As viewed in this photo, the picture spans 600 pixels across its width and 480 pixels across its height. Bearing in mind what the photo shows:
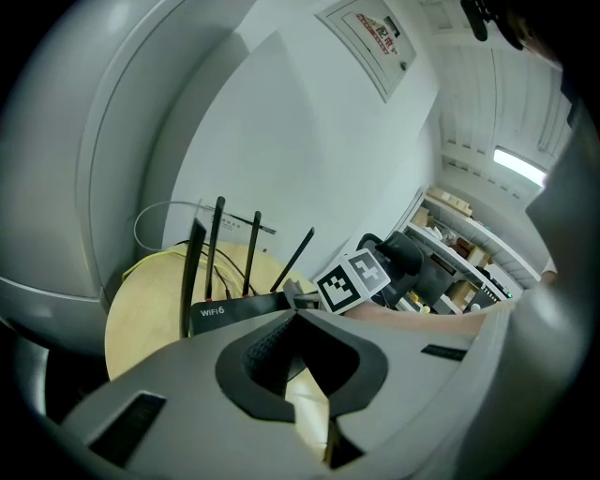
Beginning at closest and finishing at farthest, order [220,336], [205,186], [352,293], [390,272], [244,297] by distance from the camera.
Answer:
[220,336] → [352,293] → [244,297] → [205,186] → [390,272]

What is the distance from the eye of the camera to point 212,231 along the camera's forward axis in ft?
0.535

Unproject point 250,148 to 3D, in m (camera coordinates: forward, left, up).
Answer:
(0.388, 0.148, 0.279)

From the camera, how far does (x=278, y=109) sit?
0.350 m

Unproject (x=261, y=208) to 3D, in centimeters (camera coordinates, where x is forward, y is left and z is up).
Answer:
(51.8, 14.0, 10.9)

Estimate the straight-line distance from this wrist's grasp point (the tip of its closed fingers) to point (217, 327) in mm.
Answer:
181

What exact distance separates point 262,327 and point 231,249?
0.428 metres

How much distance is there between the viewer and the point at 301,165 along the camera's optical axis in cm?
49.3

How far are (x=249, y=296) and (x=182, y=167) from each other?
41.3cm

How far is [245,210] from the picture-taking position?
0.492 metres

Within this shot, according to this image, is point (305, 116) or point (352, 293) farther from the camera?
point (305, 116)

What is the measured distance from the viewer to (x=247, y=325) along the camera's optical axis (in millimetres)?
79

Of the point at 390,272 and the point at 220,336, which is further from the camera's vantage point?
the point at 390,272

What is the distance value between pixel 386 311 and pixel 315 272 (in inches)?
30.10

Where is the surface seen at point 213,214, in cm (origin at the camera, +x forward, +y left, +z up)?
(43.8, 28.9, 8.0)

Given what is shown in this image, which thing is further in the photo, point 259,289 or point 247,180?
point 247,180

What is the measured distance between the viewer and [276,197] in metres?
0.521

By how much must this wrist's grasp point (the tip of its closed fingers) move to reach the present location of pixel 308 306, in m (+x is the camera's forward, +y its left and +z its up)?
(0.152, -0.013, -0.082)

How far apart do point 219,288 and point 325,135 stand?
0.606m

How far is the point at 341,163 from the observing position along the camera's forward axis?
562mm

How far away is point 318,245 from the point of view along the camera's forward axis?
78.4 cm

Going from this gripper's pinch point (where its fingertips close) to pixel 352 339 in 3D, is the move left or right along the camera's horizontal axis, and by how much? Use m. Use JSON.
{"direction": "right", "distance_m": 0.019}

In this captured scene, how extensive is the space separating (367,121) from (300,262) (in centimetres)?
78.7

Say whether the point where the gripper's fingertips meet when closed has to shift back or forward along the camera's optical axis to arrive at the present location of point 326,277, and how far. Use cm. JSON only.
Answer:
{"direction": "forward", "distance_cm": 9.1}

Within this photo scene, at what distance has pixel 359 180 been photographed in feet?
2.169

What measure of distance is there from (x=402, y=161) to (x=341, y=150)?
556 mm

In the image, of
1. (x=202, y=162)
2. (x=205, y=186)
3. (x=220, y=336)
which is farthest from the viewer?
(x=205, y=186)
